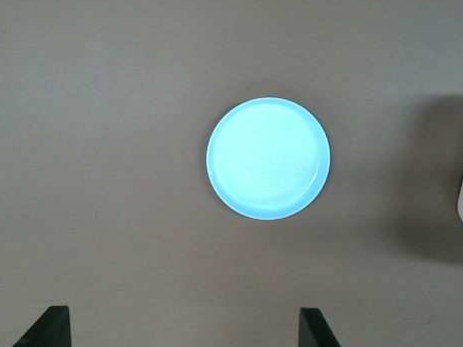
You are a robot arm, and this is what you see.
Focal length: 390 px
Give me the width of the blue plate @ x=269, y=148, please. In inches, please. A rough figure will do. 7 in
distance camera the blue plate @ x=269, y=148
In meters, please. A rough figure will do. 0.60 m
